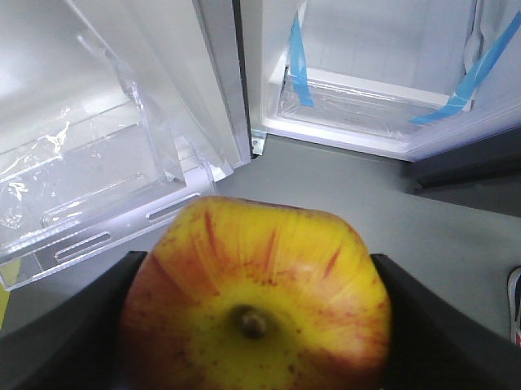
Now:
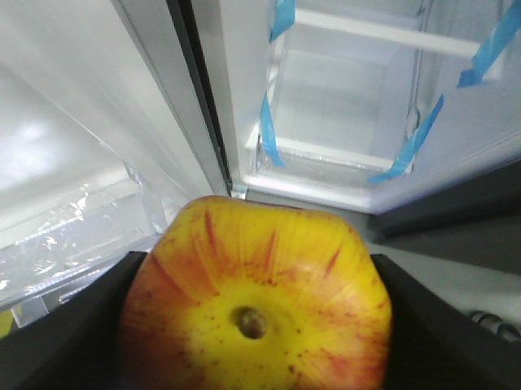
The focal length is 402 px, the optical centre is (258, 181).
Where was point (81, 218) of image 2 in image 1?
[62, 158]
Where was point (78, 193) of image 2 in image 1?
[57, 123]
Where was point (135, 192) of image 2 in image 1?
[136, 121]
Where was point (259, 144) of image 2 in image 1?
[286, 77]
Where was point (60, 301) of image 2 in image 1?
[56, 257]
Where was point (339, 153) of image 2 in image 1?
[384, 86]
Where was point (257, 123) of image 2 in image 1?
[285, 50]
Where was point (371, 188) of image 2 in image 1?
[412, 132]
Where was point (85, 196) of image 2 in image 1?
[66, 127]
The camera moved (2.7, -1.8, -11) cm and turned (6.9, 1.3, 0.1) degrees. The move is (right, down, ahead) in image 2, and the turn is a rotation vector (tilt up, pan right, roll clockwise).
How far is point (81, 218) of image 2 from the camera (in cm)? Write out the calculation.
In image 1: (62, 158)
Lens distortion: small
Without the rotation = (62, 158) rotated by (-6.9, -1.3, -0.1) degrees = (50, 207)
Shift in x = 50 - 81 = -31 px
Pixels from centre = 50 - 258 = -208 px
Depth = (focal length · move right - pixels from centre · move ahead) / shift = (402 · 2.7 - (-208) · (-11)) / (-31) = (1085.4 - 2288) / (-31) = -1202.6 / (-31) = 38.8 cm
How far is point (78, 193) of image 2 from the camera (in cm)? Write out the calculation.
In image 1: (57, 123)
Lens distortion: small
Without the rotation = (57, 123) rotated by (-6.9, -1.3, -0.1) degrees = (47, 172)
Shift in x = 47 - 78 = -31 px
Pixels from centre = 47 - 258 = -211 px
Depth = (focal length · move right - pixels from centre · move ahead) / shift = (402 · 2.7 - (-211) · (-11)) / (-31) = (1085.4 - 2321) / (-31) = -1235.6 / (-31) = 39.9 cm
